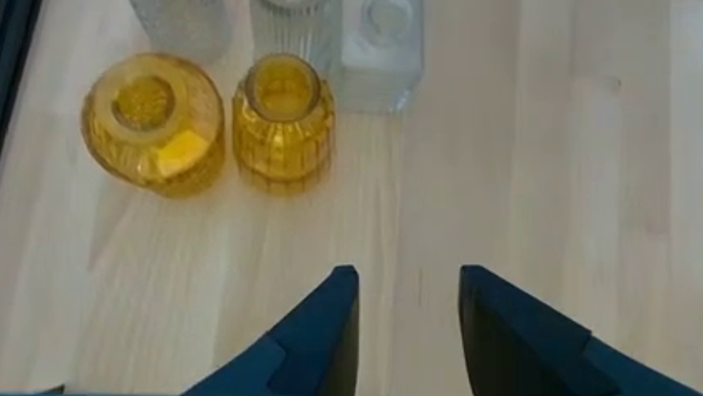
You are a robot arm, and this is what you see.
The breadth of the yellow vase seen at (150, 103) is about 6.7 cm.
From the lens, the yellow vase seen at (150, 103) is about 26.0 cm away.
